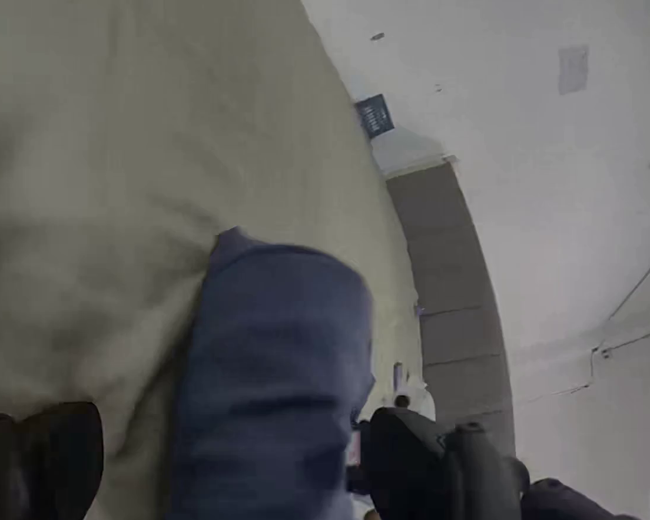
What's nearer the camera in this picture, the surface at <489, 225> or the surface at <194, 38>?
the surface at <194, 38>
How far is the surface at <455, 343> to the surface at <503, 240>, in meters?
~1.25 metres
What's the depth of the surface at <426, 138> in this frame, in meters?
~1.34 metres
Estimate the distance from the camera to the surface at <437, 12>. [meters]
~0.88 metres
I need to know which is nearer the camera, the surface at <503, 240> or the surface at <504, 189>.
the surface at <504, 189>
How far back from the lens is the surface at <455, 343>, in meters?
~0.97 metres
